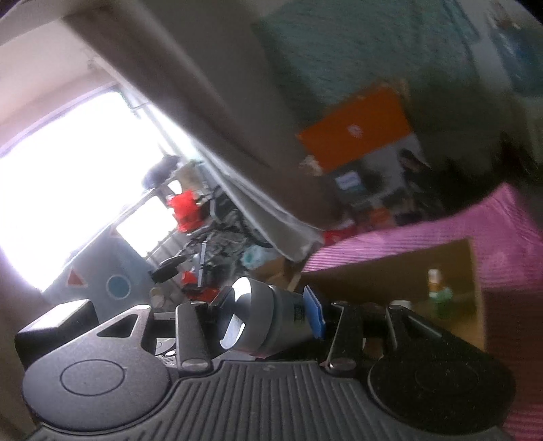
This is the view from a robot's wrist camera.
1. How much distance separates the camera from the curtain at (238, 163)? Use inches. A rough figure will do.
49 inches
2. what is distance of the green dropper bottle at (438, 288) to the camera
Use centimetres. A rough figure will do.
27 centimetres
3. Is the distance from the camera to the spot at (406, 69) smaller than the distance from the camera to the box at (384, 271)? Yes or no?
no
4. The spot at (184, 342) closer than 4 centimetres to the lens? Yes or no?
no
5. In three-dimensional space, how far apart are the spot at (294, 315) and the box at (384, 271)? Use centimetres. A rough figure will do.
27 centimetres
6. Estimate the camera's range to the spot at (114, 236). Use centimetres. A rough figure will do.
185 centimetres
